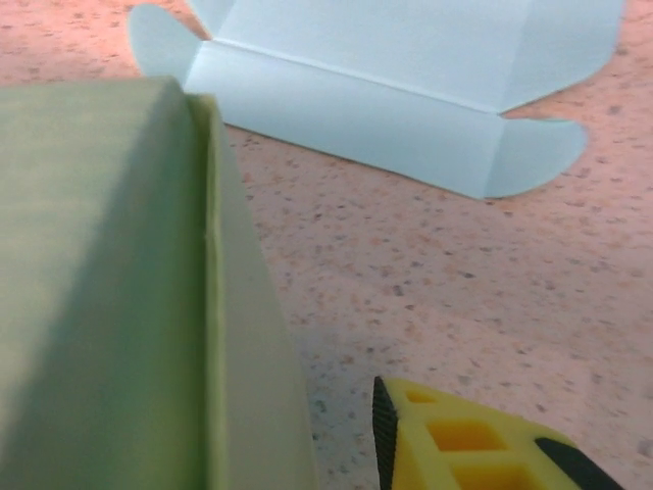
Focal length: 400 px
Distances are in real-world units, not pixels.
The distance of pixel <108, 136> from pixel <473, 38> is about 0.177 m.
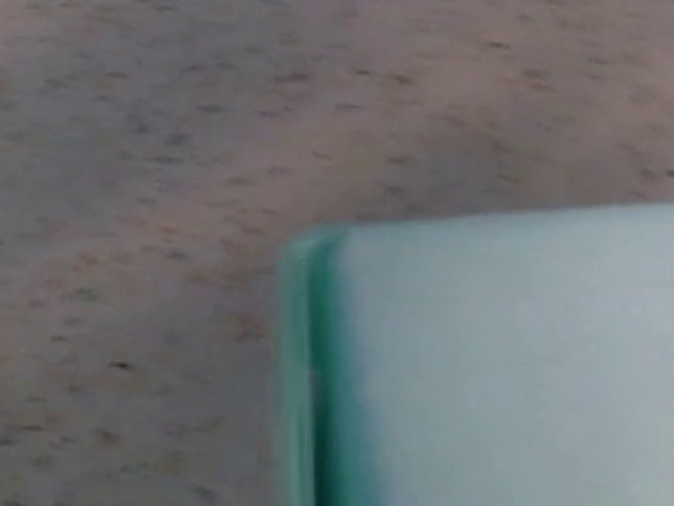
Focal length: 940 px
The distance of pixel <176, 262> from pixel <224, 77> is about 0.044 m.
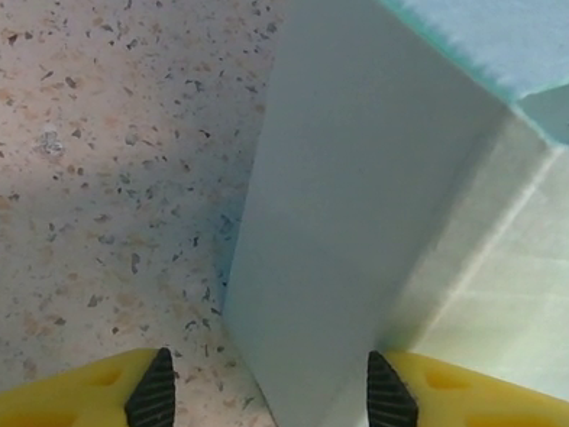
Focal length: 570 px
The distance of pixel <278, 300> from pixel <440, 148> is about 0.059 m.
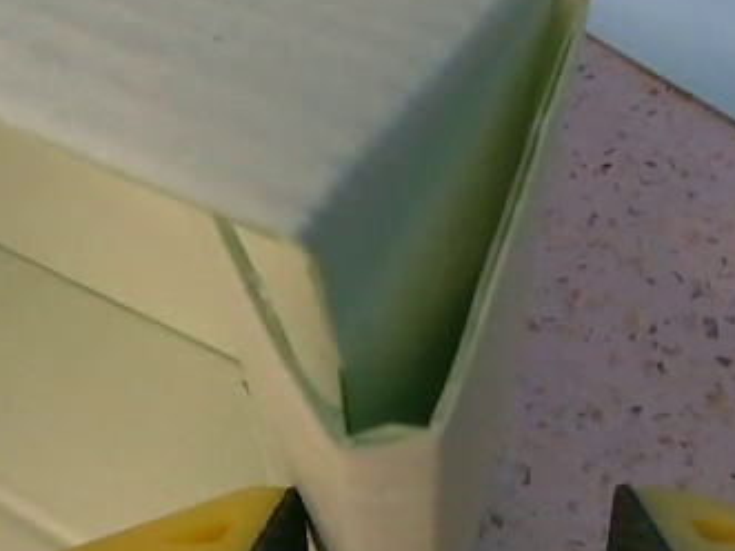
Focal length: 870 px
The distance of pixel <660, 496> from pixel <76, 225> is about 0.134 m.
